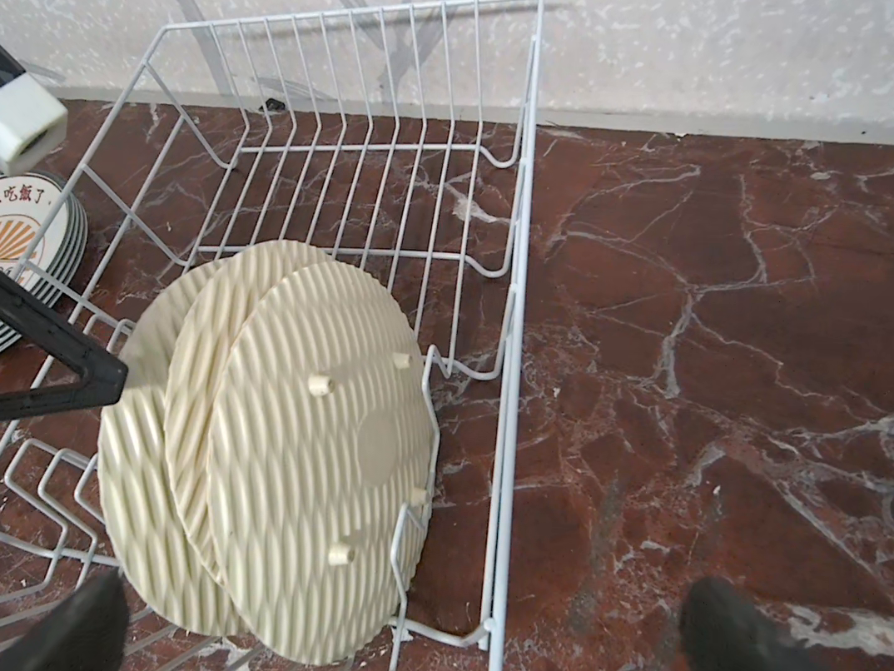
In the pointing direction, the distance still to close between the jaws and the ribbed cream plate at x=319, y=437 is 13.3 cm.
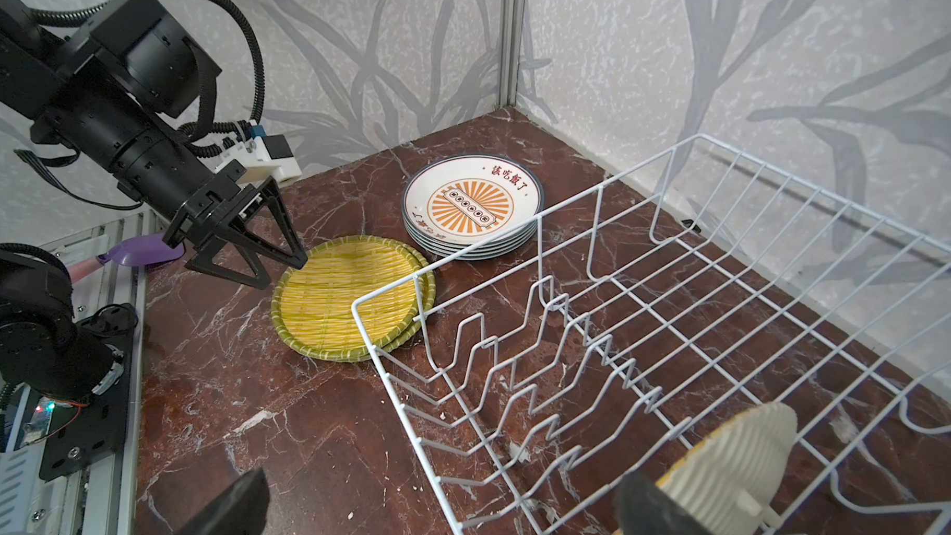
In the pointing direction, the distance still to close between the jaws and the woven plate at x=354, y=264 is 36.3 cm.
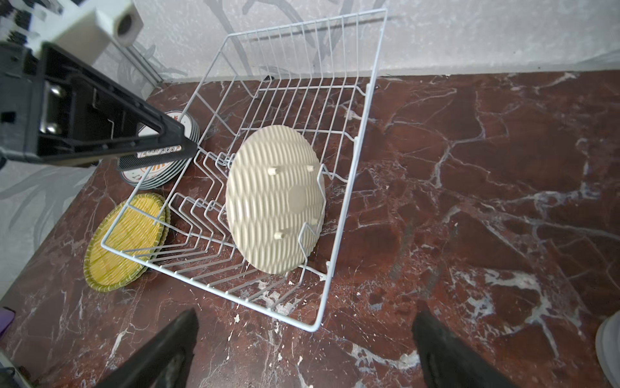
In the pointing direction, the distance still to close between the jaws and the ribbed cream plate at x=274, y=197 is 16.2 cm.
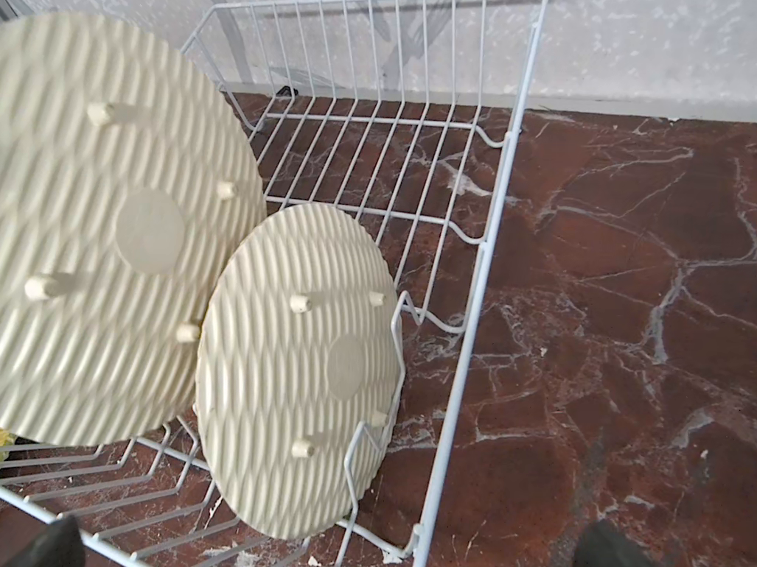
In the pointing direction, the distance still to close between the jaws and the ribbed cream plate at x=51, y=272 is 10.6 cm.
